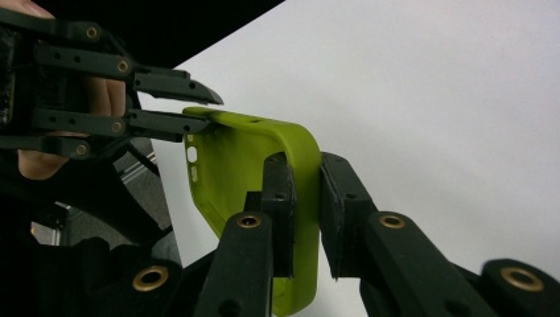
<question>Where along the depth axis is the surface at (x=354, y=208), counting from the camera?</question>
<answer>73mm</answer>
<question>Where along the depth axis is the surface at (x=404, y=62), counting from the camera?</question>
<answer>338mm</answer>
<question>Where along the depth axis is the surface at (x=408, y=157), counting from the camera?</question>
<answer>267mm</answer>
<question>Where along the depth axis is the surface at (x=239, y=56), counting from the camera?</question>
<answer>471mm</answer>
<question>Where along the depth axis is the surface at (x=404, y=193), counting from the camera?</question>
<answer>249mm</answer>
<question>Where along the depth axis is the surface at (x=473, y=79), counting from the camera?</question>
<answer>292mm</answer>
